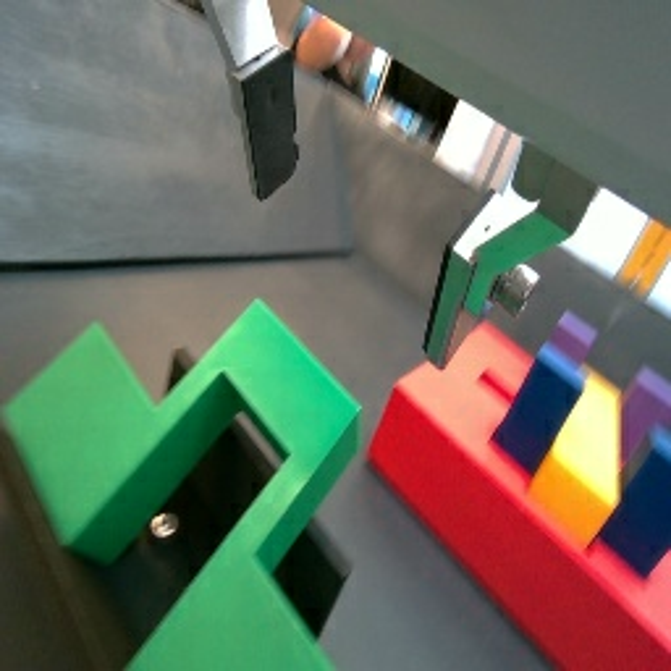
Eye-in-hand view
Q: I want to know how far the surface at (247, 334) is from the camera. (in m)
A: 0.174 meters
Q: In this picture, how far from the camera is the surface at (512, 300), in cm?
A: 10.8 centimeters
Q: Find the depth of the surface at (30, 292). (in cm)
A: 27.2 centimeters
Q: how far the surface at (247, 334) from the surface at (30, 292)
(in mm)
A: 194 millimeters
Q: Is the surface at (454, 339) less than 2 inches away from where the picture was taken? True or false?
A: False
